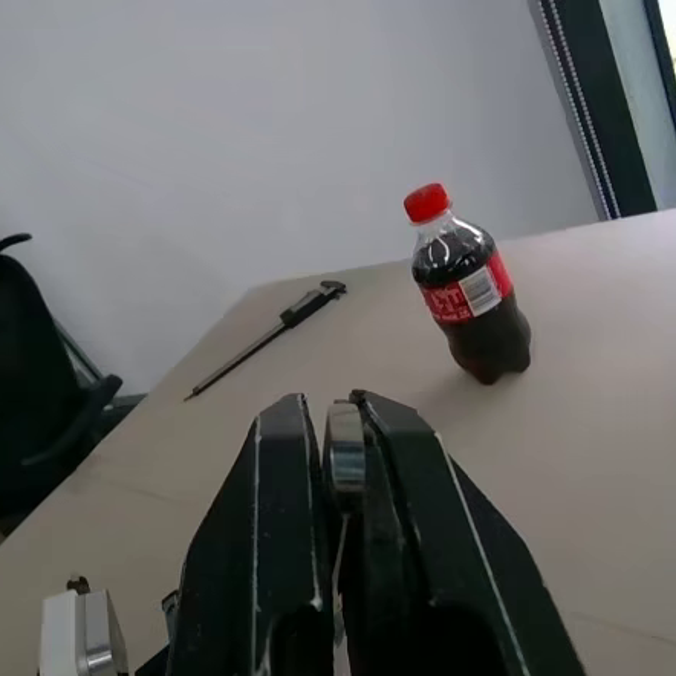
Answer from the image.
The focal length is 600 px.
**Does the cola bottle measure less than 120 mm from side to side?**
yes

**Length of the cola bottle? Tell me briefly.**
The length of the cola bottle is about 144 mm.

